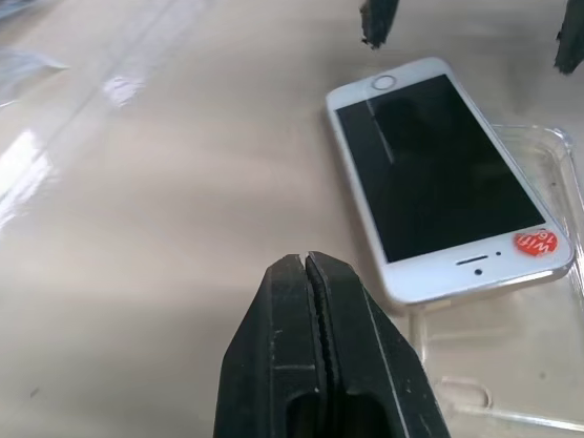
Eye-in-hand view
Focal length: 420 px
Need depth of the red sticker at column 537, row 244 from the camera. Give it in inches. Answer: Around 4.9 in
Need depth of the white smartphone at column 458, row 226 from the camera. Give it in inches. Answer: Around 5.3 in
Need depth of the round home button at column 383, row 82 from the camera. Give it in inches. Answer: Around 7.4 in
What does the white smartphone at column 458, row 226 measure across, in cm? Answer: Around 5.8 cm
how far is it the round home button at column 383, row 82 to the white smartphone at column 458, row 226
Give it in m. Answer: Around 0.087 m
